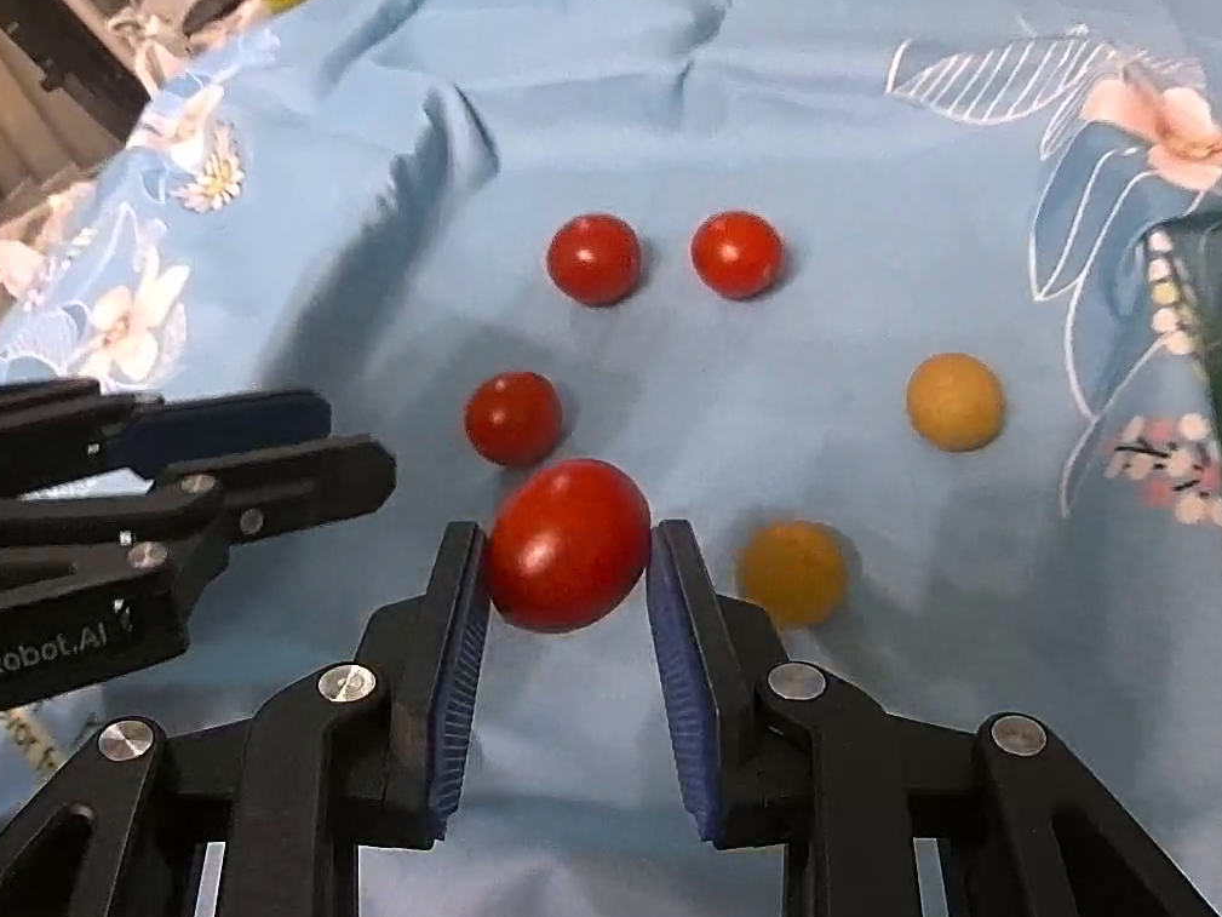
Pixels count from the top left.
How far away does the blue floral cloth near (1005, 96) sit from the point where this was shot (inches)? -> 9.4 in
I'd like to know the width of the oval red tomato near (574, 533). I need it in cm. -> 2.9 cm
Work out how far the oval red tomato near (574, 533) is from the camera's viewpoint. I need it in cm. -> 11.1 cm
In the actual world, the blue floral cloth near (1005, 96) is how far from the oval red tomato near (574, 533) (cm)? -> 24.3 cm
